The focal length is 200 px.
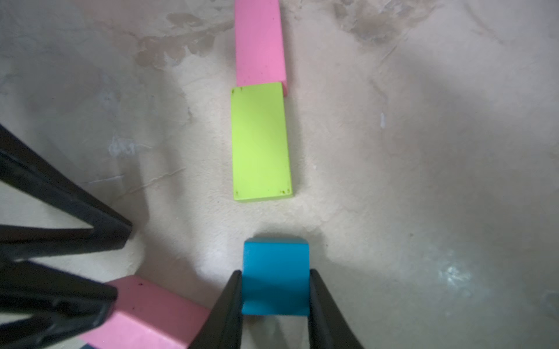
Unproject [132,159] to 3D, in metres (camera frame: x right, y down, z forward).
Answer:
(-0.090, -0.008, 0.123)

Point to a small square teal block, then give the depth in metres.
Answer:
(276, 256), 0.089 metres

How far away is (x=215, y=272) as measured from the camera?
10.5 centimetres

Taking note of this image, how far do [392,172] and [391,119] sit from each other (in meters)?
0.030

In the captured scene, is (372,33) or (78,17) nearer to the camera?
(372,33)

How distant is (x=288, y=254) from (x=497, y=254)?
105 mm

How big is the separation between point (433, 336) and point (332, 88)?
0.132 m

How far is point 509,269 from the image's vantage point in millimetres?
95

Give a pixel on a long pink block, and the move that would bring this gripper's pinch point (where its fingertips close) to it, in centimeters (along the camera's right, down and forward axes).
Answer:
(259, 42), offset (-1.1, -12.4, 2.2)

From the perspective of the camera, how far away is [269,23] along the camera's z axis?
4.73 inches

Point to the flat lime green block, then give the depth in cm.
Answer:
(261, 140), 10.4 cm

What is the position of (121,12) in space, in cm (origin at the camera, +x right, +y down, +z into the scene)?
(-12.1, -11.7, 15.3)

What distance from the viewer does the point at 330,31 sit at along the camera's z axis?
133 mm

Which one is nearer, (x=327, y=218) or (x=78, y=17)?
(x=327, y=218)

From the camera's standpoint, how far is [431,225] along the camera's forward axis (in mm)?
102

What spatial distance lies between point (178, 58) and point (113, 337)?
149 mm

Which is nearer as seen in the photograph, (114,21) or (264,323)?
(264,323)

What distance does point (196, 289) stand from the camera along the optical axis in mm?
104

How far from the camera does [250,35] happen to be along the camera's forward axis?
0.391 ft

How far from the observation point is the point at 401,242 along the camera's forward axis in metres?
0.102
